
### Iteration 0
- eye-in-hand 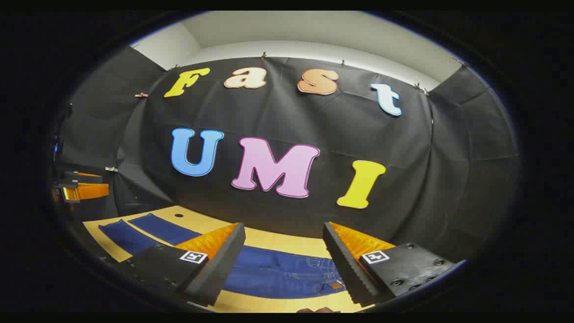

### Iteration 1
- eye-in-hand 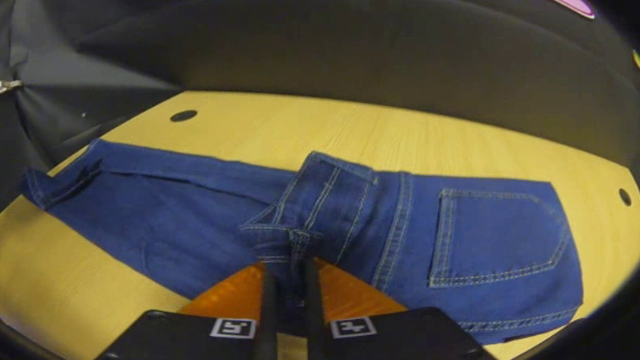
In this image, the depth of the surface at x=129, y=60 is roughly 38.9 cm.
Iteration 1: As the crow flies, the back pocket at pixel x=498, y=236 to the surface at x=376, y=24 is 30.3 cm.
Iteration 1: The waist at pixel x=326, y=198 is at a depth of 19.7 cm.
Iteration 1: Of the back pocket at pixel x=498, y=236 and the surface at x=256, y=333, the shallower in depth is the surface at x=256, y=333.
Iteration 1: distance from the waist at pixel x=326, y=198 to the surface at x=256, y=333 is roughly 13.9 cm
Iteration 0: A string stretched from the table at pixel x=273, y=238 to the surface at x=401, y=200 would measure 69.8 cm.
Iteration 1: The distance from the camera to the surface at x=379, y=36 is 28.5 cm.
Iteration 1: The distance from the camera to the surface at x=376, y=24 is 26.9 cm.
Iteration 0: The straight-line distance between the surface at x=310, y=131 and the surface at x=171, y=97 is 78.2 cm.
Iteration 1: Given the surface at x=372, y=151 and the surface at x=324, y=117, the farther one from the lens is the surface at x=324, y=117.
